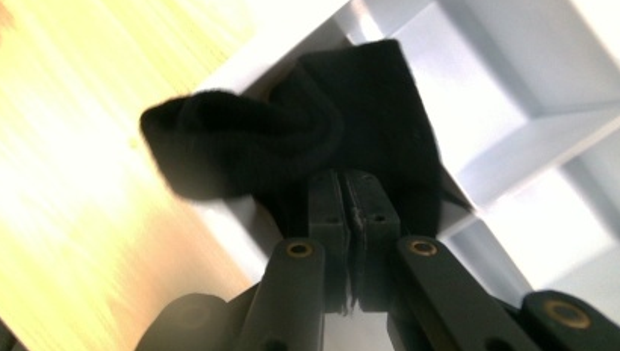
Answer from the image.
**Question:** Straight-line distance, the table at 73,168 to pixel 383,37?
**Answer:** 18.5 centimeters

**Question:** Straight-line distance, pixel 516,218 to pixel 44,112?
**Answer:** 26.1 centimeters

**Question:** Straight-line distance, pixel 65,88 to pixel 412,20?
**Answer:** 18.8 centimeters

